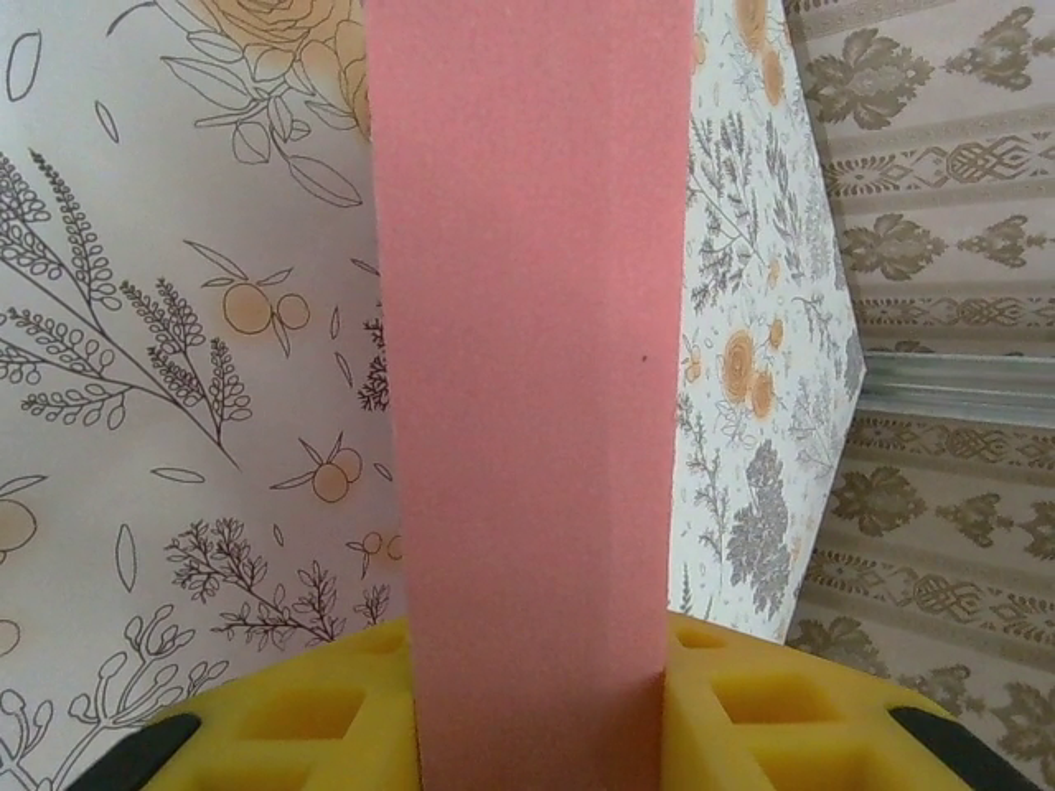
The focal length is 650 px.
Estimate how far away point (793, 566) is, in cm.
45.4
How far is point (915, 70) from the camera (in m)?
0.381
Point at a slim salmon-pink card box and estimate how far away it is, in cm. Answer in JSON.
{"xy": [528, 330], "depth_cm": 6.0}
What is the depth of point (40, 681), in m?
0.120
